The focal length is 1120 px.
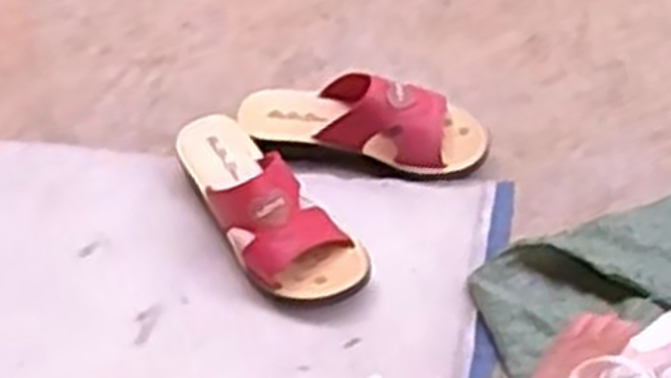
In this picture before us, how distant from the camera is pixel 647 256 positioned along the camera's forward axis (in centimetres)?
92.3

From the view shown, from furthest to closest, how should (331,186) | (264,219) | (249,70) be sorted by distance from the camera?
1. (249,70)
2. (331,186)
3. (264,219)

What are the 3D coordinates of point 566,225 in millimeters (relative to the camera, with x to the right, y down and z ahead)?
(204, 32, 987)

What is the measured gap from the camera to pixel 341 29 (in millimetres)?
1148

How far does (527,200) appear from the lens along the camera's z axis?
1.000 metres

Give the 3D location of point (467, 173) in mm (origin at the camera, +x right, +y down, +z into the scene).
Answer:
(120, -14, 1008)

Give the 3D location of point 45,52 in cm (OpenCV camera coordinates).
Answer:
(-30.2, -14.2, 117.2)

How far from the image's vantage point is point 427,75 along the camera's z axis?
109.5 cm

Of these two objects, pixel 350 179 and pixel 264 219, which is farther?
pixel 350 179

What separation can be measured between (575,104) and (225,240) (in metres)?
0.361

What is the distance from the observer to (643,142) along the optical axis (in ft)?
3.385

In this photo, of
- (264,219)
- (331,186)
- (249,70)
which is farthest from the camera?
(249,70)

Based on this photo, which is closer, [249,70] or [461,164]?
[461,164]

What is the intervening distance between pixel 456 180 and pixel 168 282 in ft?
0.879

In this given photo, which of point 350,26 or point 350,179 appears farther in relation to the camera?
point 350,26

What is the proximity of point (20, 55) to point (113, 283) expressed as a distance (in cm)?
32.5

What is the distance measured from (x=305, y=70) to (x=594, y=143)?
0.961 feet

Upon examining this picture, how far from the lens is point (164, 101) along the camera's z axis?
43.96 inches

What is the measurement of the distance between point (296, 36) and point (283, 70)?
1.94 inches

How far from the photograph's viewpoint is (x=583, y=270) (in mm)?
918

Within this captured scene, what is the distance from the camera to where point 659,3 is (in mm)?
1132

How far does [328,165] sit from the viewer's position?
1023 millimetres

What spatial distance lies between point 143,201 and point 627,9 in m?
0.522
